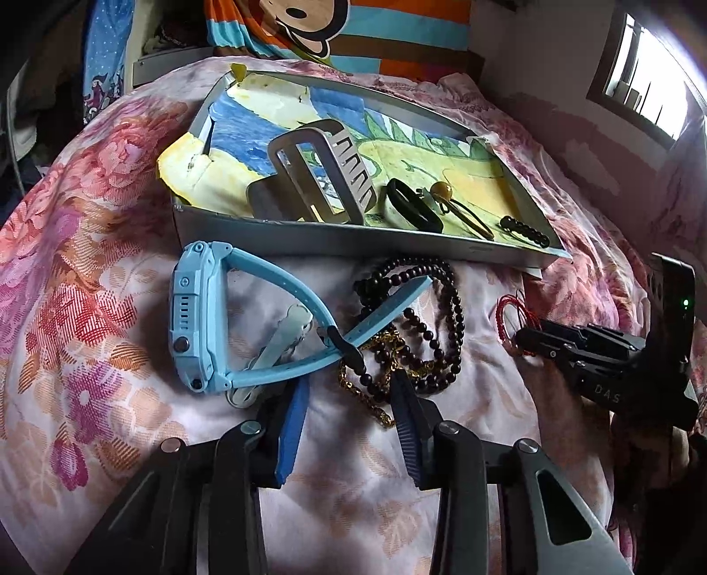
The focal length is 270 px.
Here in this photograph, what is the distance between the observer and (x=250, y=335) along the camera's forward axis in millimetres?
117

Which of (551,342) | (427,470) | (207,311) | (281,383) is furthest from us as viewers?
(551,342)

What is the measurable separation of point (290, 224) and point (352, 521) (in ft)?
0.40

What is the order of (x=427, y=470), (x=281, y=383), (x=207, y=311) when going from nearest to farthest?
(x=427, y=470) < (x=207, y=311) < (x=281, y=383)

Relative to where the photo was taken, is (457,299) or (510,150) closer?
(457,299)

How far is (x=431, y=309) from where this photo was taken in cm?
15.9

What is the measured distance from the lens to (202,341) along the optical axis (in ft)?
0.26

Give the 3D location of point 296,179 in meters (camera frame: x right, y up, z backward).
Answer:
(-0.027, 0.065, -0.125)

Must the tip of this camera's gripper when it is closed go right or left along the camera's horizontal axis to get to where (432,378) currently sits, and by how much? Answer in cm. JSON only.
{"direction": "right", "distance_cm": 4.3}

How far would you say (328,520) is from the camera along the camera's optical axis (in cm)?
7.5

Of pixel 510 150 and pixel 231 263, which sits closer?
pixel 231 263

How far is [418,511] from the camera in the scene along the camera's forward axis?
85 mm

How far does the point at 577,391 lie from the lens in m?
0.13

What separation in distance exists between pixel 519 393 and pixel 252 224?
17.2cm

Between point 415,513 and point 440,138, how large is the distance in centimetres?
39.8

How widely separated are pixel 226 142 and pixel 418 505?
0.24m

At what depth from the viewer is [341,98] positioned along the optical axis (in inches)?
9.99

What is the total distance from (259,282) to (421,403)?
0.307 feet

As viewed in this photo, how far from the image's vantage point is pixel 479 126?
84.6cm

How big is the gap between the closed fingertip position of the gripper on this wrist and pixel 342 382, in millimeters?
15

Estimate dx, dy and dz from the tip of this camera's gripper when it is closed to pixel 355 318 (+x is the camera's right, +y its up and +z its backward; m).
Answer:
(0.003, 0.030, -0.006)

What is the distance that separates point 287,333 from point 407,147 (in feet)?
0.87

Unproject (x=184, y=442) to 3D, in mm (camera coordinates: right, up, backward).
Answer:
(-52, -42, -67)

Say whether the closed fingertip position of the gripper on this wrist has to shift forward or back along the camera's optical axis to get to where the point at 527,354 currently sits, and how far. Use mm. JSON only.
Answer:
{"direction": "forward", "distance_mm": 51}

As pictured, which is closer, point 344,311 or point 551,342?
point 344,311

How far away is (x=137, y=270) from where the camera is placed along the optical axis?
0.10m

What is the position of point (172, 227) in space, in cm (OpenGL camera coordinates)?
(-10.3, 4.7, -12.9)
